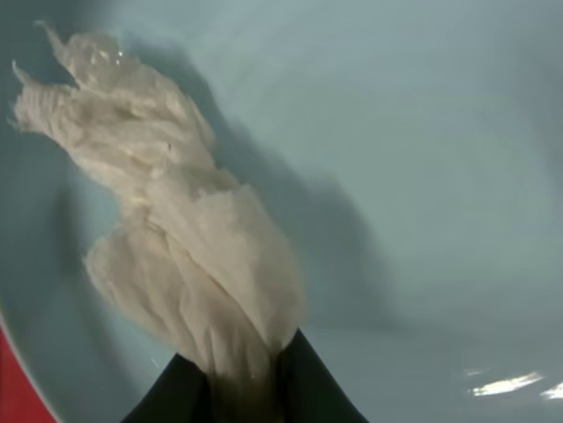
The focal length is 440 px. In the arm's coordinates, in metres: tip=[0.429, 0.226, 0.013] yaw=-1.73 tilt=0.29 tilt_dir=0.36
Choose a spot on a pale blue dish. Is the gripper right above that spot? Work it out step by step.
Pale blue dish: pixel (433, 76)
Going straight down, the gripper lands at: (244, 338)
Gap right in the picture ≈ 0.038 m
Gap up in the picture ≈ 0.056 m
Picture right, in the arm's axes = (cos(yaw), sin(yaw)) = (cos(-1.73), sin(-1.73)) = (-0.159, -0.987)
Picture up, in the arm's axes = (-sin(yaw), cos(yaw)) = (0.987, -0.159)
Move = gap right × picture right + gap up × picture up = 0.038 × (-0.159, -0.987) + 0.056 × (0.987, -0.159) = (0.049, -0.046) m
New position = tip + move = (0.429, 0.226) + (0.049, -0.046) = (0.478, 0.180) m
Distance to move = √(0.049² + (-0.046)²) = 0.067 m
Lined up (within 0.02 m)? 0.067 ≥ 0.02, so no
